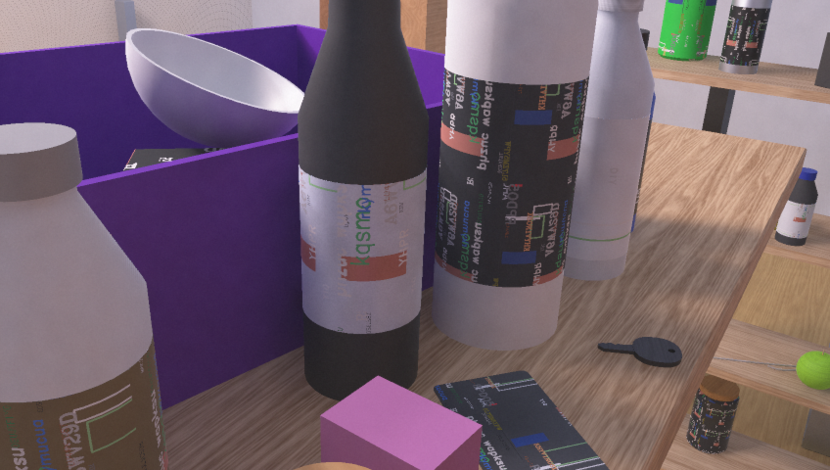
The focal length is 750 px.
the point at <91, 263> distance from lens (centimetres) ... 21.0
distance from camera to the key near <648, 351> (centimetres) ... 42.0
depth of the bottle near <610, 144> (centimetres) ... 46.6
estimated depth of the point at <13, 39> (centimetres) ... 289.3
